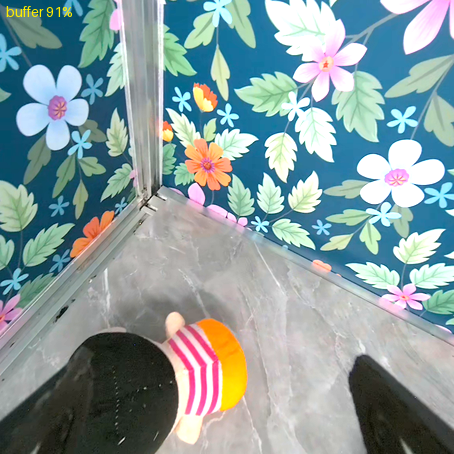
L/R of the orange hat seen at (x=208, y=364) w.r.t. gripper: left
